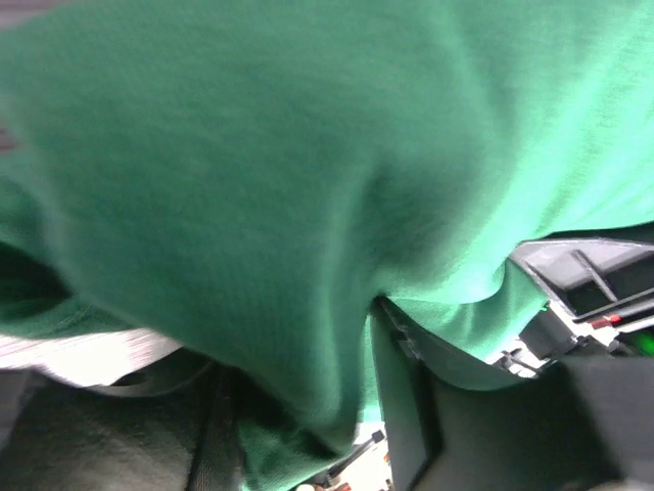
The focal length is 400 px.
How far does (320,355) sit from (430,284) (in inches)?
2.11

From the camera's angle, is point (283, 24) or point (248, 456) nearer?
point (283, 24)

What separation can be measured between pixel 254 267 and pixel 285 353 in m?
0.024

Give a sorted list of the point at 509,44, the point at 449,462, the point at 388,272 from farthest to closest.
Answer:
1. the point at 388,272
2. the point at 509,44
3. the point at 449,462

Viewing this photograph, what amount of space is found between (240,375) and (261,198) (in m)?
0.051

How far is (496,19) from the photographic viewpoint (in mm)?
96

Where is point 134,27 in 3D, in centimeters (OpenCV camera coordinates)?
(-3.3, -3.7, 6.7)

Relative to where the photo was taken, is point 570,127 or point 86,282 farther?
point 570,127

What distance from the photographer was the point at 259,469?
118mm

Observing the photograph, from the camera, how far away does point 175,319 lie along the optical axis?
8.7cm

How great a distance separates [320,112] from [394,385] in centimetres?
6.9

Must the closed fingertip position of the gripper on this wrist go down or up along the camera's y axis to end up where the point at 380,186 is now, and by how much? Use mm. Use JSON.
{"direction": "up", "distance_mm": 34}

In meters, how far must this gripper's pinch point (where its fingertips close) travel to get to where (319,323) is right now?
0.052

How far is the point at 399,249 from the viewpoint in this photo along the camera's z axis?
0.121 metres

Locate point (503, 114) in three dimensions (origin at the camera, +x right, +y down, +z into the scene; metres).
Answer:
(0.048, -0.037, 0.109)

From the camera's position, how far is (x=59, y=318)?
0.096m

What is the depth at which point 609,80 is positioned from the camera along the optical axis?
0.389 ft

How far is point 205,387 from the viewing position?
0.252ft

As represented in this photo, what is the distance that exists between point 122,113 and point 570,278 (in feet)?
0.746

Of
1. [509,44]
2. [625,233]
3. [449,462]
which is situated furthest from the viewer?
[625,233]

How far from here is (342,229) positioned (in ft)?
0.321

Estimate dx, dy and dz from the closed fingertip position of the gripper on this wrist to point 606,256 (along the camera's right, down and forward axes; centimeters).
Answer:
(14.5, -1.4, 5.3)

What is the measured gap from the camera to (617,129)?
0.133m

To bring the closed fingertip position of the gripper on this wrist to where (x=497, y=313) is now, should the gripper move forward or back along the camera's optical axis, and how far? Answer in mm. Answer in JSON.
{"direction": "forward", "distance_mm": 40}

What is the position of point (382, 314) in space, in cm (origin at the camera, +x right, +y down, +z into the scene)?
(1.6, 2.0, 12.1)

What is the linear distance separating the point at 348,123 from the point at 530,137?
0.211 feet

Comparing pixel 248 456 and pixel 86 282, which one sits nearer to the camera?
pixel 86 282
